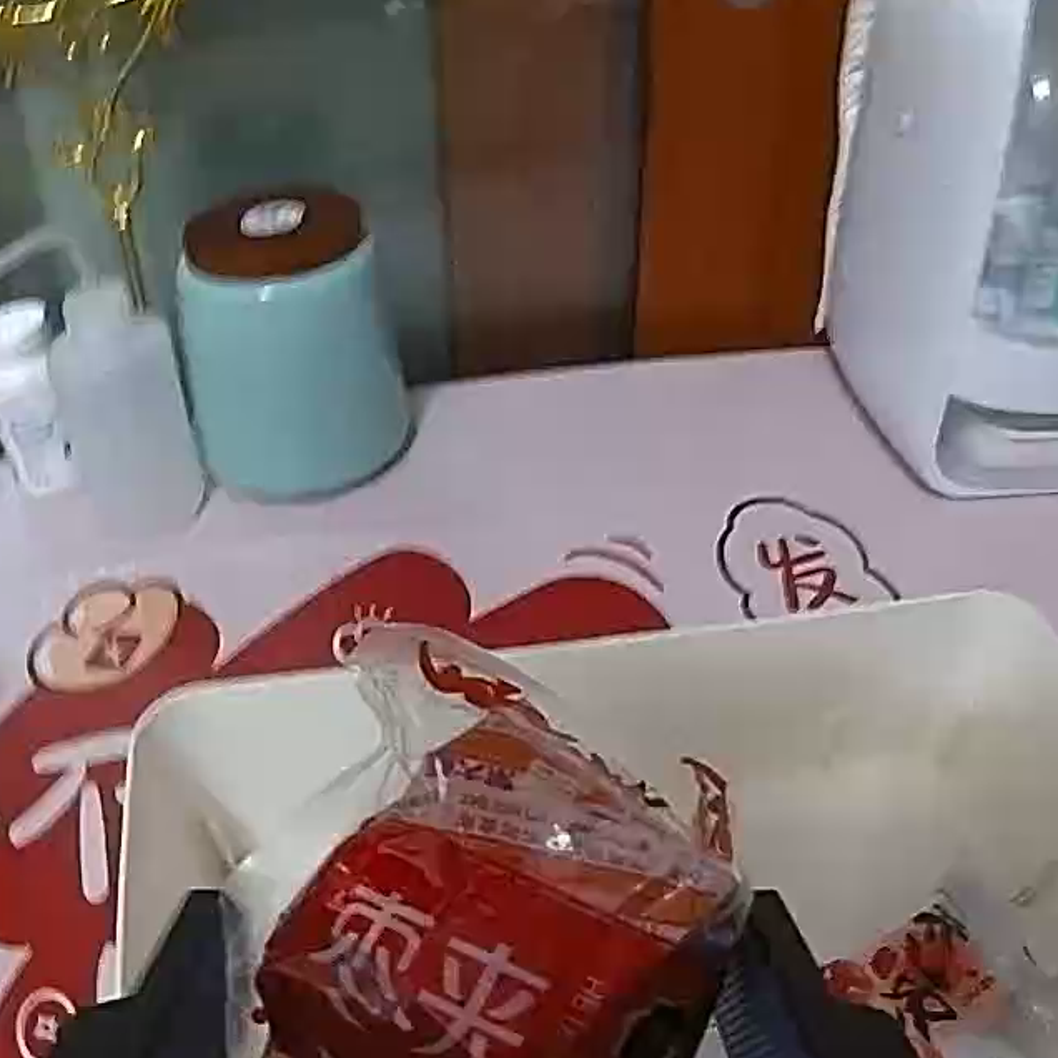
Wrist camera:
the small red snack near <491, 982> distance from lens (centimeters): 9
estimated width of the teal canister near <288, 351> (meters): 0.10
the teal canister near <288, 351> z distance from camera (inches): 18
